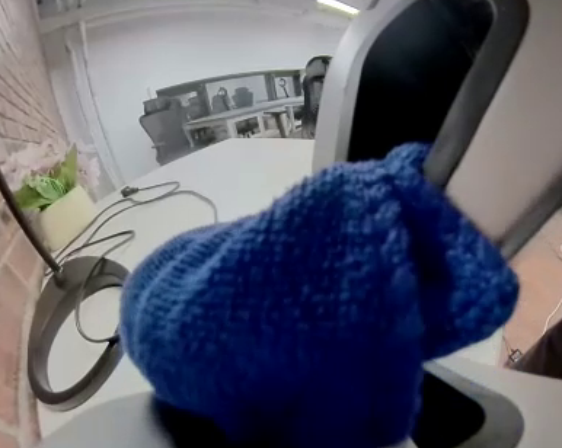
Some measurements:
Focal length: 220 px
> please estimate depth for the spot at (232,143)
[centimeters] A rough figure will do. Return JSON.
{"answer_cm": 70}
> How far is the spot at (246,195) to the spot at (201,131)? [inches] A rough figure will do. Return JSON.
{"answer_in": 121}
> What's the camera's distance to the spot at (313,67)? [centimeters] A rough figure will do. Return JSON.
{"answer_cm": 158}
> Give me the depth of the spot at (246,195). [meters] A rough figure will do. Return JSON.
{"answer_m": 0.32}
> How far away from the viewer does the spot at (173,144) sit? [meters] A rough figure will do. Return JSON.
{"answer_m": 2.67}
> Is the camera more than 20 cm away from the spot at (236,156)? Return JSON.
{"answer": true}
